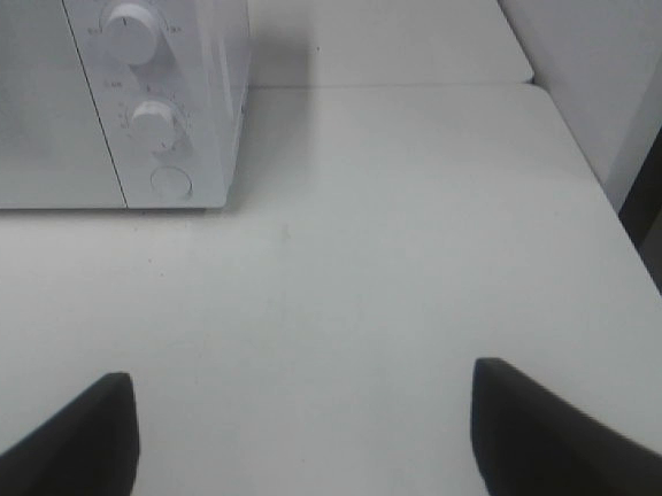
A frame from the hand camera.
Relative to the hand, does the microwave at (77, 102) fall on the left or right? Left
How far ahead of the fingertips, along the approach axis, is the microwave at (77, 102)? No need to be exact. 0.37m
